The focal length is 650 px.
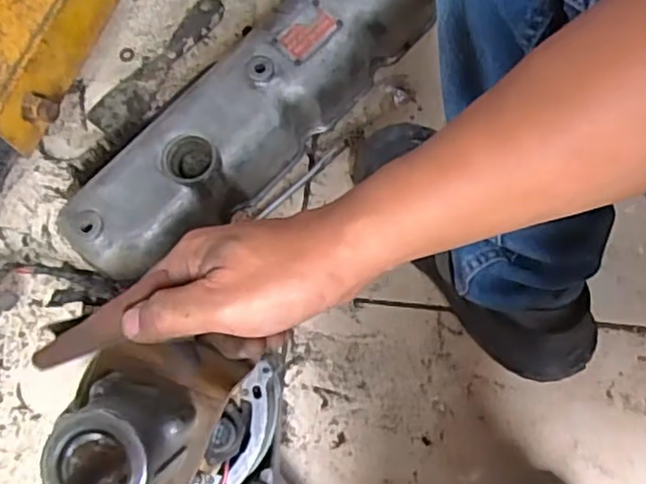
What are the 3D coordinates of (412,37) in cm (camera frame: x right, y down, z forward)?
(9.9, -22.5, 70.3)

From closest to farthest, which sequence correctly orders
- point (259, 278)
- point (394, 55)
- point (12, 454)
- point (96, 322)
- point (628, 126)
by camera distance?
1. point (628, 126)
2. point (259, 278)
3. point (96, 322)
4. point (12, 454)
5. point (394, 55)

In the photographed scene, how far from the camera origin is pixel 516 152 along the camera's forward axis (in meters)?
0.28

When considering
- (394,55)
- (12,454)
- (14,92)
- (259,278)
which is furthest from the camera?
(394,55)

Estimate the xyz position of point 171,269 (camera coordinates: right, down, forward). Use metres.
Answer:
(-0.077, 0.014, 0.334)

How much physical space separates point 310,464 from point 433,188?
0.38 m

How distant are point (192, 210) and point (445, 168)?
35.7 centimetres

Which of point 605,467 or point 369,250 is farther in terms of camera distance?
point 605,467

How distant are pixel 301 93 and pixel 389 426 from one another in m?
0.32

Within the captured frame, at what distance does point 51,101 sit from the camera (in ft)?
1.85

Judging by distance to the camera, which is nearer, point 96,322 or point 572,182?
point 572,182

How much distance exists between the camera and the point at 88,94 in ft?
2.35

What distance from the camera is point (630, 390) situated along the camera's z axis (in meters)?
0.58

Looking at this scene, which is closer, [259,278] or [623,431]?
[259,278]

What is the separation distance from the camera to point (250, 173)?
65.0 centimetres

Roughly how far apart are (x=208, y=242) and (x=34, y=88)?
33.3 centimetres

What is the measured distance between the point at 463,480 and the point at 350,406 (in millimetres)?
117

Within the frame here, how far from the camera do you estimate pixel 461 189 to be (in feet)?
0.96

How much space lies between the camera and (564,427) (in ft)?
1.91

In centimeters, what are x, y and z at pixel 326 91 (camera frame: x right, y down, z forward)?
(0.3, -15.0, 64.2)

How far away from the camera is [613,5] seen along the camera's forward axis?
26.3 cm

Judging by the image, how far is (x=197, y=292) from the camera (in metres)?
0.31

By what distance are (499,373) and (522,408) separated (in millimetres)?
36
